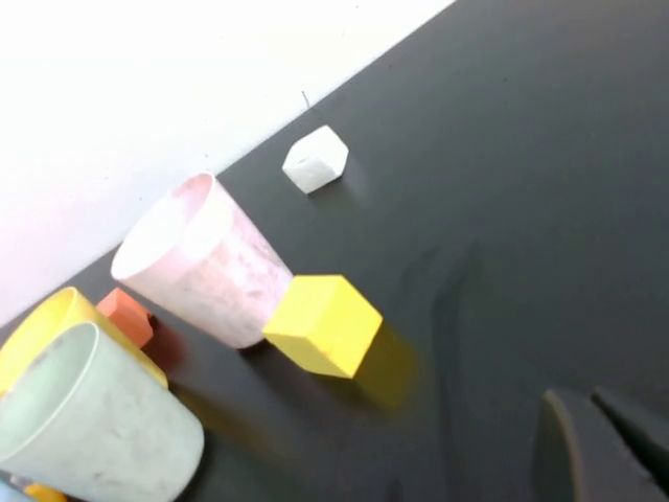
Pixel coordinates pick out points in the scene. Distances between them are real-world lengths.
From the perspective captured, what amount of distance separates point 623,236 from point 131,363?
9.02 inches

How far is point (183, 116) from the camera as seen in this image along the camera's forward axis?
2.013 ft

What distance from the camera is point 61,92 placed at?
591 mm

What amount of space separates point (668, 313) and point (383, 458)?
12.1cm

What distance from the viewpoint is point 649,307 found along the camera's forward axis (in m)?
0.23

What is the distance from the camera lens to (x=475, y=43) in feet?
1.50

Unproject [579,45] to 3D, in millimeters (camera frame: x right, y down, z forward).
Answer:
(146, -123, 366)

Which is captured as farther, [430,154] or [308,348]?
[430,154]

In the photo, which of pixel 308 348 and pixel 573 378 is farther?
pixel 308 348

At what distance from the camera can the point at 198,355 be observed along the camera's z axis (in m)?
0.41

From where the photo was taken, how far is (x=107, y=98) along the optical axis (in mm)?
598

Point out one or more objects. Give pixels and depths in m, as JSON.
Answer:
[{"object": "pink cup", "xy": [209, 263], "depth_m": 0.334}]

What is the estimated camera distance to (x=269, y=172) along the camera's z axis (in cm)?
55.2

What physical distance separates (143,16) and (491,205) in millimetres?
382

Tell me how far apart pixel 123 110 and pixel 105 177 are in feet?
0.26

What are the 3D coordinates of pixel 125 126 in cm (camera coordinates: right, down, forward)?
(-19.4, -12.9, 61.6)

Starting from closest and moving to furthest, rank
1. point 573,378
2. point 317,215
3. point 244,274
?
point 573,378
point 244,274
point 317,215

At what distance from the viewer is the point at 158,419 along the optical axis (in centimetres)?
31.0
